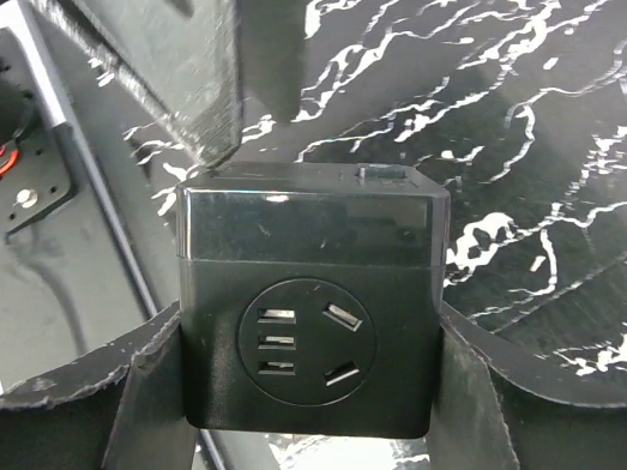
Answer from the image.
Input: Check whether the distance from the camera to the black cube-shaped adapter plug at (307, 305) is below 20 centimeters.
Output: Yes
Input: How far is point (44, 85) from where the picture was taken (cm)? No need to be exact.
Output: Approx. 41 centimeters
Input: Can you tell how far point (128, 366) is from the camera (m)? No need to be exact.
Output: Approx. 0.08 meters
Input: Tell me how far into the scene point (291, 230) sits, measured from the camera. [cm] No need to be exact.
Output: Approx. 10 centimeters
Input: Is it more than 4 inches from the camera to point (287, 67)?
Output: Yes
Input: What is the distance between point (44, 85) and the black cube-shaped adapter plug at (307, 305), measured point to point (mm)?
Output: Approx. 419 millimeters
